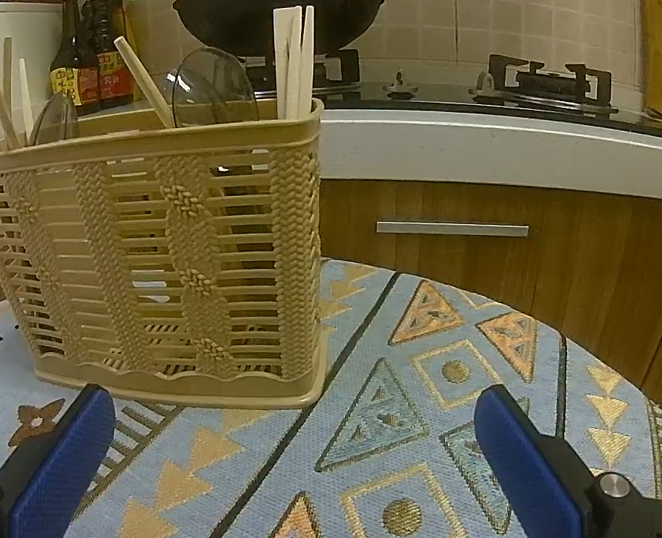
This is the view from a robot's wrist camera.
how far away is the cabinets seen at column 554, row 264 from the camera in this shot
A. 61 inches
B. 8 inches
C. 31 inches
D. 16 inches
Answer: D. 16 inches
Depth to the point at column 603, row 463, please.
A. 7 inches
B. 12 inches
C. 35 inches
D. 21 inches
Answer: A. 7 inches
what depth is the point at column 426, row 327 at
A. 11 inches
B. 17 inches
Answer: A. 11 inches
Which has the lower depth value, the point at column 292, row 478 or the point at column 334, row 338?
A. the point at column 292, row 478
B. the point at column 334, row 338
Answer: A. the point at column 292, row 478
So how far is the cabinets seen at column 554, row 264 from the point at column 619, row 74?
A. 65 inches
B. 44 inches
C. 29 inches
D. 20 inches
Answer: C. 29 inches
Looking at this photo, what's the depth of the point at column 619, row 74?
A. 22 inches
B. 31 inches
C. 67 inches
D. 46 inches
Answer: B. 31 inches
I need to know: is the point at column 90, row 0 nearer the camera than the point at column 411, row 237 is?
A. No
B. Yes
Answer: A. No
